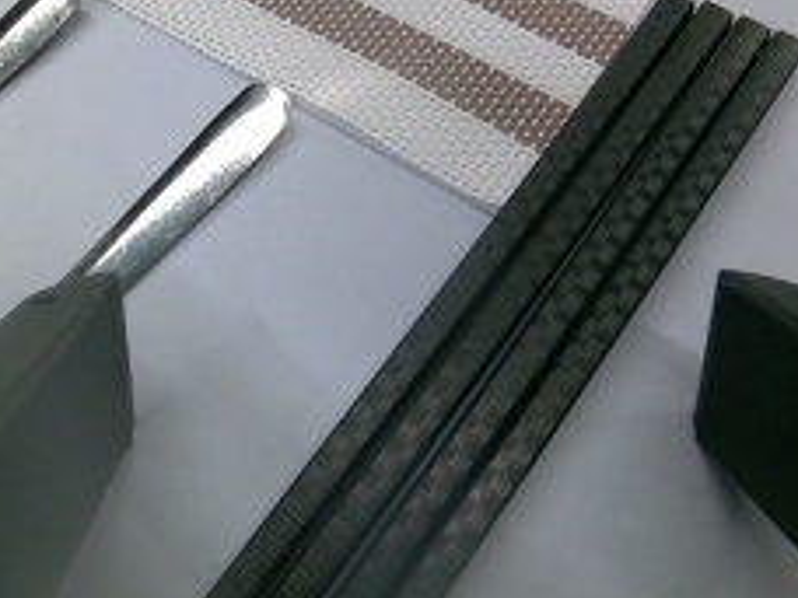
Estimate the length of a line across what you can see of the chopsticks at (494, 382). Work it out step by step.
Real size: about 2.3 cm
Endpoints: (416, 323), (555, 429)
Size in pixels = sqrt((555 - 416)^2 + (429 - 323)^2) = 175 px
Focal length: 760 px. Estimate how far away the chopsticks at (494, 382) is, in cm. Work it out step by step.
Depth = focal length * real size / size in pixels = 760 * 2.3 / 175 = 10.0 cm
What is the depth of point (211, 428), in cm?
10.2
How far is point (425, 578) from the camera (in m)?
0.088
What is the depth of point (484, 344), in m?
0.102
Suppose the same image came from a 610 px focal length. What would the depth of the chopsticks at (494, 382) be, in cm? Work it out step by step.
Depth = focal length * real size / size in pixels = 610 * 2.3 / 175 = 8.0 cm
